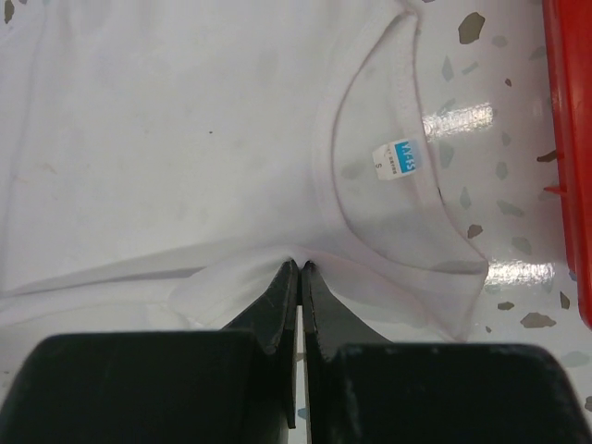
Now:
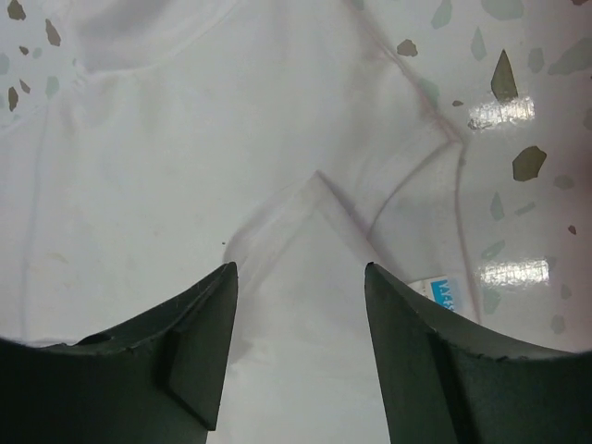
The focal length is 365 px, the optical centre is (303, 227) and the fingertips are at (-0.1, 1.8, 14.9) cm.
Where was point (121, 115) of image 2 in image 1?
[117, 18]
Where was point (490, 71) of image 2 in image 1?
out of view
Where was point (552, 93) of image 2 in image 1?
out of view
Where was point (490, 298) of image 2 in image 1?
[445, 152]
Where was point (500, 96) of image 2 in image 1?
out of view
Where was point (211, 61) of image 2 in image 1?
out of view
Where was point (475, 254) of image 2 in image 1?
[432, 114]
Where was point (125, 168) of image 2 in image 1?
[118, 70]
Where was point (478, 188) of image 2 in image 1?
[432, 54]
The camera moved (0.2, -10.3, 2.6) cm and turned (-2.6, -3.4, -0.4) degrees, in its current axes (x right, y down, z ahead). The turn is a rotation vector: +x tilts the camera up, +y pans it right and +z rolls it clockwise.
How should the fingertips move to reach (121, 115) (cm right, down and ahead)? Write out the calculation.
Match in image 1: (117, 18)
Lens distortion: small
Corrected for the turn = (117, 18) rotated by (2.6, 3.4, 0.4) degrees = (140, 0)
Parallax in y = 0 - 115 = -115 px
Pixels from centre = 0 - 227 = -227 px
Depth = (focal length × move down - pixels from centre × move ahead) / parallax = (365 × (-10.3) - (-227) × 2.6) / (-115) = (-3759.5 - (-590.2)) / (-115) = -3169.3 / (-115) = 27.6 cm
Right of the camera ≈ -13.9 cm
Down from the camera ≈ -8.6 cm
Offset = (right, down, depth) - fingertips = (-13.9, -8.6, 27.6) - (-0.1, 1.8, 14.9) = (-13.8, -10.4, 12.7) cm
Is that point where the fingertips would close? no
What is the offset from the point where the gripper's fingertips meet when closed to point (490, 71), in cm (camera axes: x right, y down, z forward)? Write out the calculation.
Match in image 1: out of view, so can't triangulate
Estimated depth ≈ 18.7 cm
Right of the camera ≈ 9.7 cm
Down from the camera ≈ -8.1 cm
Offset = (right, down, depth) - fingertips = (9.7, -8.1, 18.7) - (-0.1, 1.8, 14.9) = (9.8, -9.9, 3.8) cm
Is that point where the fingertips would close? no
